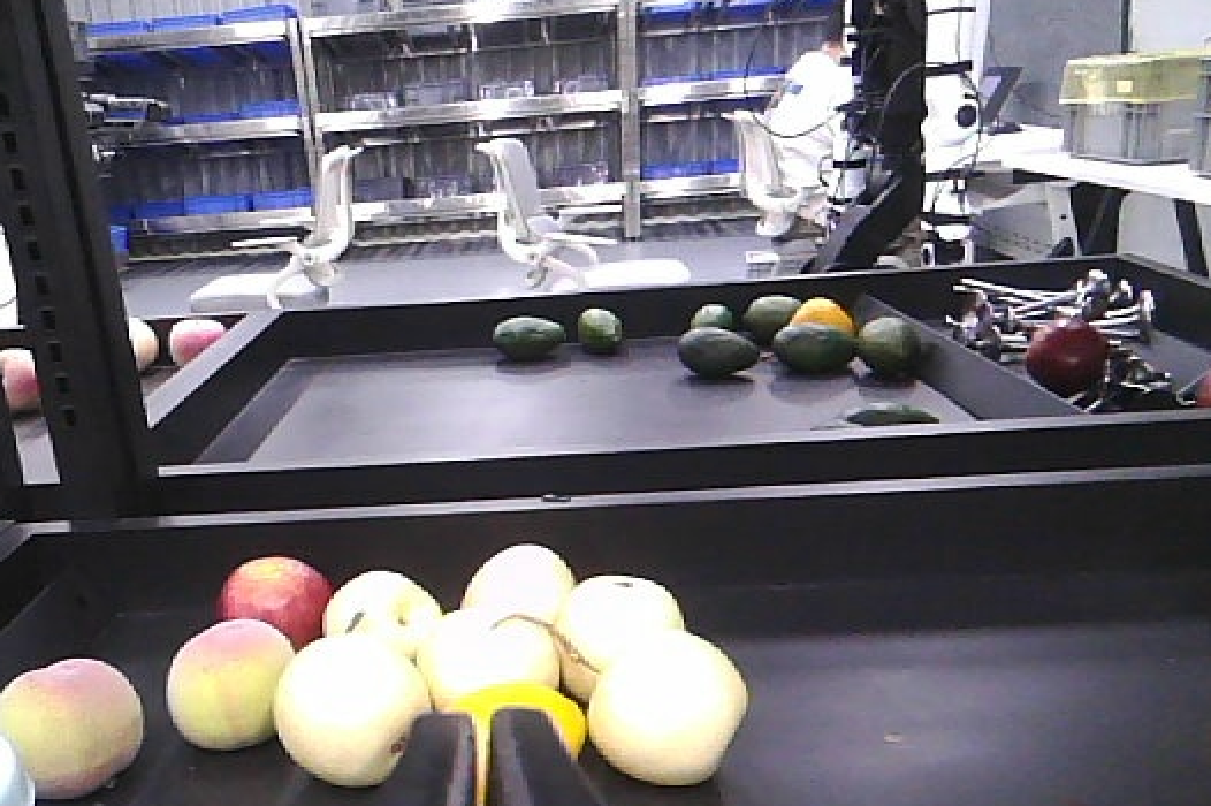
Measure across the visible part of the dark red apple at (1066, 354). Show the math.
True size ~ 7.5 cm
Edge pixels: (1034, 333), (1099, 376)
Size in pixels = sqrt((1099 - 1034)**2 + (376 - 333)**2) = 78 px
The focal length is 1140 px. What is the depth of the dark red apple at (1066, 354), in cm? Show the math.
Distance = focal length * true size / size in pixels = 1140 * 7.5 / 78 = 109.6 cm
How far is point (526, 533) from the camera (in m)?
0.817
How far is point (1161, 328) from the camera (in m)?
1.384
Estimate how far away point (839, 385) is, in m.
1.284
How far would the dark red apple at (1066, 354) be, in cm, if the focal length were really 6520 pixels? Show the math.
Distance = focal length * true size / size in pixels = 6520 * 7.5 / 78 = 626.9 cm
